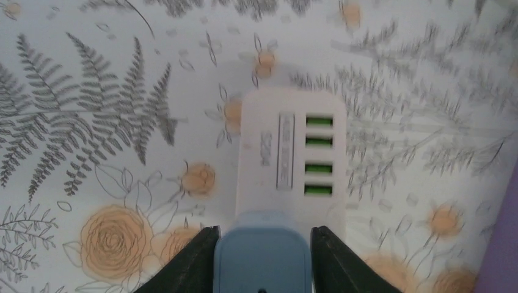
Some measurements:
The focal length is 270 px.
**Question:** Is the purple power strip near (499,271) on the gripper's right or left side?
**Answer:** right

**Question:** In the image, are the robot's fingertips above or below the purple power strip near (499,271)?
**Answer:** above

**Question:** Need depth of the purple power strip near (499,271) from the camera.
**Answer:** 5.2 inches

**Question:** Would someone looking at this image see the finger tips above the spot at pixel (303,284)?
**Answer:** yes

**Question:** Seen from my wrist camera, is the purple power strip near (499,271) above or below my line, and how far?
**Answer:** down: 1.6 inches

